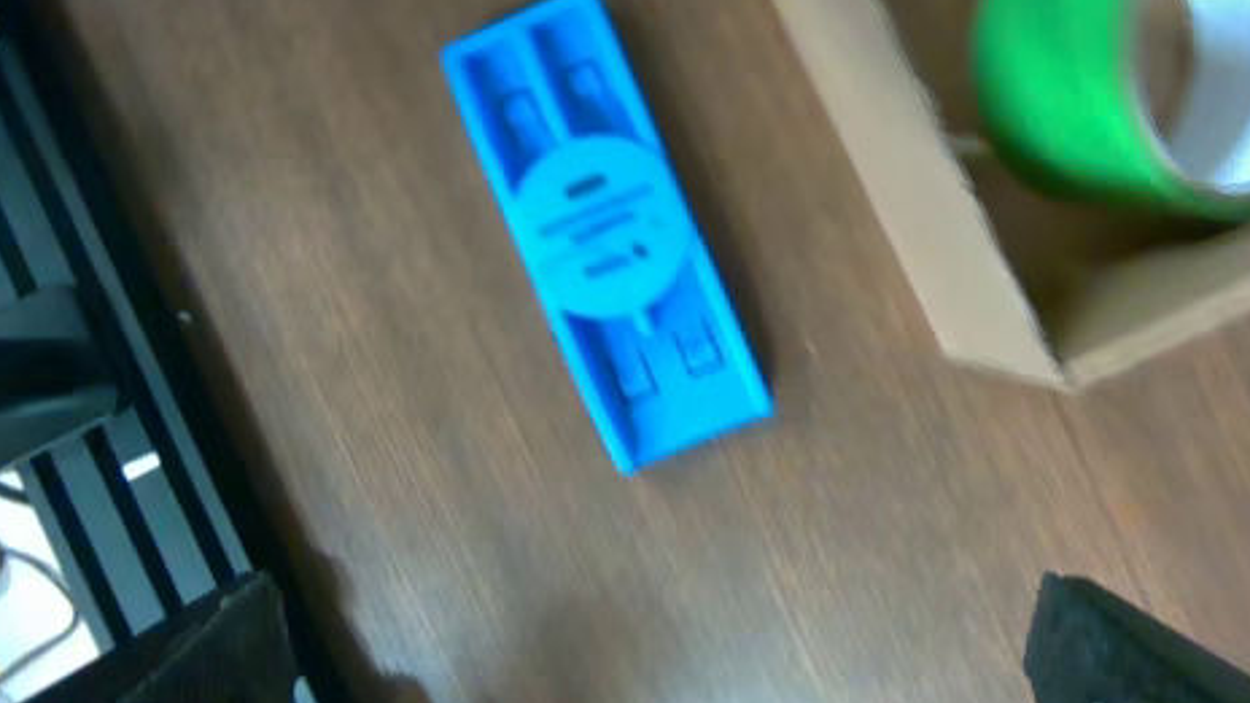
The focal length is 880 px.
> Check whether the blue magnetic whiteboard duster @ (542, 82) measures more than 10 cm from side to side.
No.
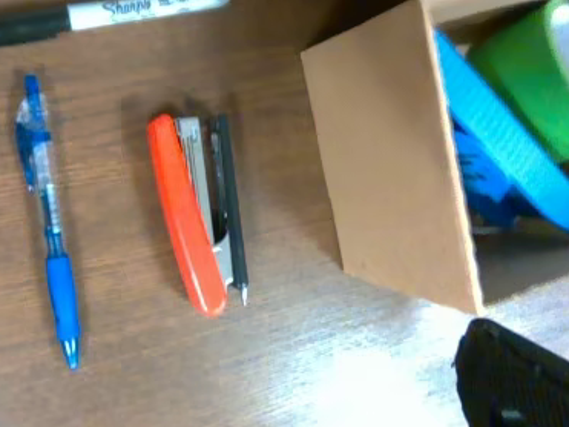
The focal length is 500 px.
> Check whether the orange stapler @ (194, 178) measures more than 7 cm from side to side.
No.
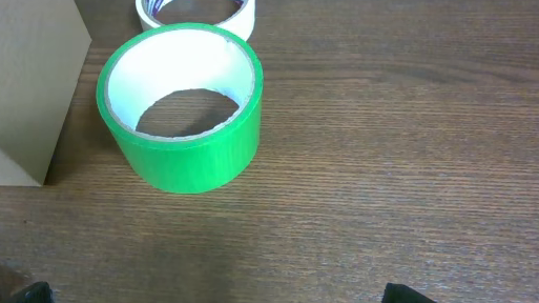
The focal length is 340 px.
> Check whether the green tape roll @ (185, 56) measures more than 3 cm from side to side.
Yes.
